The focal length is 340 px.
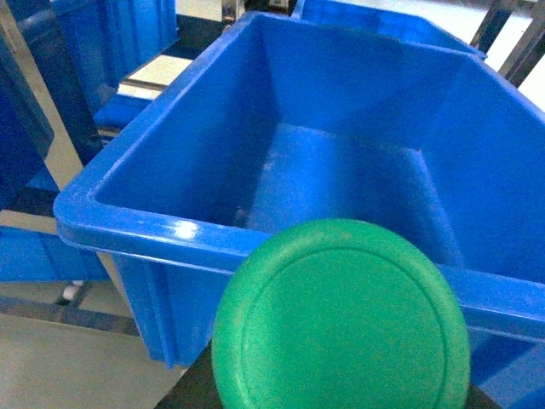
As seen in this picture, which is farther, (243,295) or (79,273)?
(79,273)

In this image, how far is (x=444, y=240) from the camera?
45.1 centimetres

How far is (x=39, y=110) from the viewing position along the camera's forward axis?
26.1 cm

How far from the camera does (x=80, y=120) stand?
291 mm

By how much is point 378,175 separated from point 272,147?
17.6 centimetres

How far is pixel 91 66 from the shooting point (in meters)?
0.511

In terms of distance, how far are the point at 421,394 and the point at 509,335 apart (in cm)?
11.6

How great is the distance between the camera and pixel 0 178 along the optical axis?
1.156 feet

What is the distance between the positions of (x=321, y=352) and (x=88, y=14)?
59.3 centimetres

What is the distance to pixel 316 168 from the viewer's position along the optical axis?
1.745 ft

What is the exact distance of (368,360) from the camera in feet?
0.213

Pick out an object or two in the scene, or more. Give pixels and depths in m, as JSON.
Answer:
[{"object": "green button", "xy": [341, 319], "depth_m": 0.066}]

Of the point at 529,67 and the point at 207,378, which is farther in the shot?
the point at 529,67

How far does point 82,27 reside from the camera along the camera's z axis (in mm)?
470

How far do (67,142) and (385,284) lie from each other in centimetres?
30.4

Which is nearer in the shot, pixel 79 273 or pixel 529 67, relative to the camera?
pixel 79 273

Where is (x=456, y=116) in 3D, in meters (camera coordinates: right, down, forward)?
(0.270, -0.145, 0.520)

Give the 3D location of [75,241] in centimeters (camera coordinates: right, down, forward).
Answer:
(-9.2, 1.4, 15.3)
